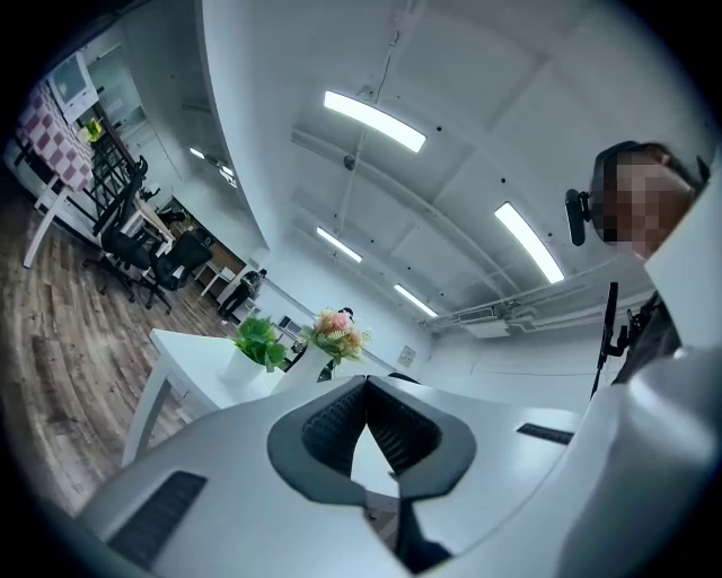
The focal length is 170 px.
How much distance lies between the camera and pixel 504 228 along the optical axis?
204.0 cm

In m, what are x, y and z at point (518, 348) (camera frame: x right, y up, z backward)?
(2.994, -1.131, -2.518)

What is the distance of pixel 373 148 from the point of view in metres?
2.193

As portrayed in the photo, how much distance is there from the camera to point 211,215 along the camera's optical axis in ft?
13.290

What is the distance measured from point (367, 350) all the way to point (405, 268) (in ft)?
7.705

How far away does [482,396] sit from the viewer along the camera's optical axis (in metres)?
2.579

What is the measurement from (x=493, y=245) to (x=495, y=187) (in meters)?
0.958

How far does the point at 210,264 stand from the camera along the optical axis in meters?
3.542

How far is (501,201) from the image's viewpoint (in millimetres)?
1812

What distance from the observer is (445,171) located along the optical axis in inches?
77.41

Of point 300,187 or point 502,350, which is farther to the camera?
point 300,187

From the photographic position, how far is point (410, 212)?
259.4 cm

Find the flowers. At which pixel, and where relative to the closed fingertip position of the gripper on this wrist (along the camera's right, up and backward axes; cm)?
(340, 331), offset (-6.7, -5.4, -31.9)

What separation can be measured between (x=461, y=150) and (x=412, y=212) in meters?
1.165

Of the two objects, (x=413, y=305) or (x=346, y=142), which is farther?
(x=413, y=305)

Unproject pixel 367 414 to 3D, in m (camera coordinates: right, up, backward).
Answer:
(0.003, -0.084, -0.099)

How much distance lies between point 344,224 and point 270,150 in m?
2.255

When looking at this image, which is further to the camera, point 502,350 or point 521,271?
point 502,350
